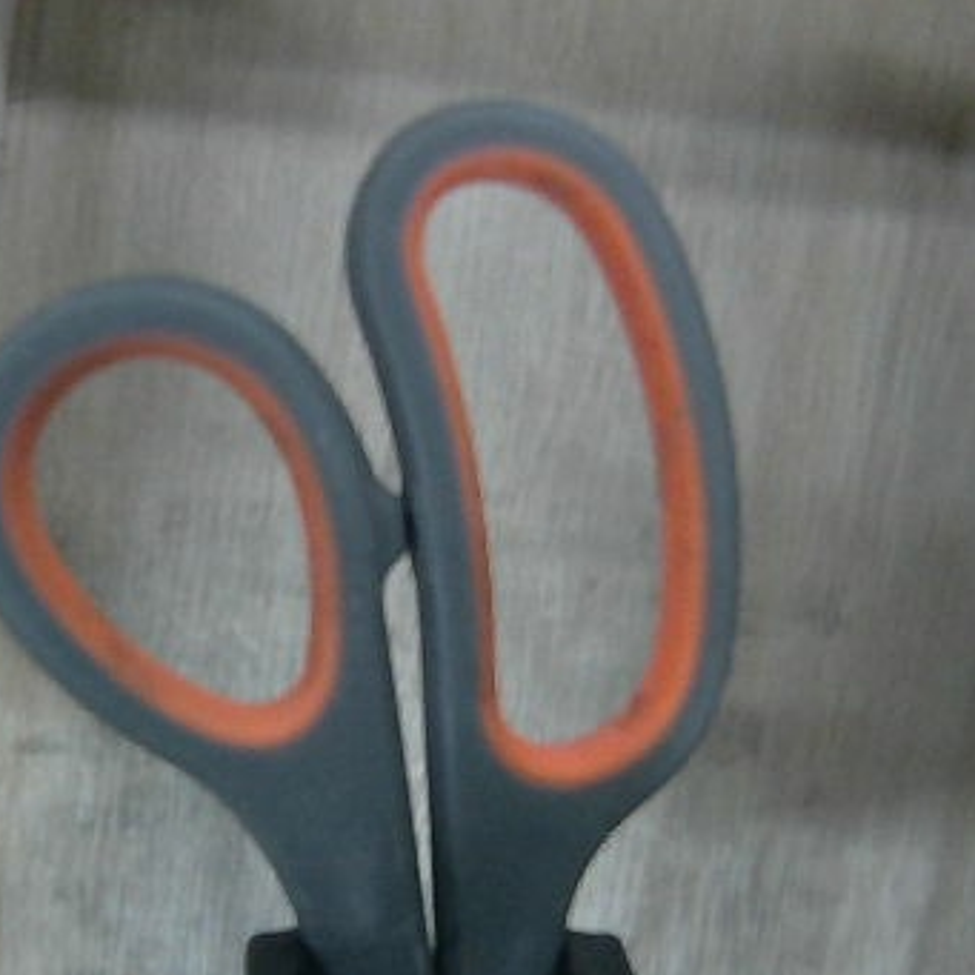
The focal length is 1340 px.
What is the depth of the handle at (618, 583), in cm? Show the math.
True size ≈ 3.3 cm
Endpoints: (421, 609), (736, 569)
Size in the image = √((736 − 421)² + (609 − 569)²) = 318 px
Distance = focal length × true size / size in the image = 1340 × 3.3 / 318 = 13.9 cm
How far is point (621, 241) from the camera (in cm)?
13.2
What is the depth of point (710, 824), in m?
0.209
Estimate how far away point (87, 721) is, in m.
0.212
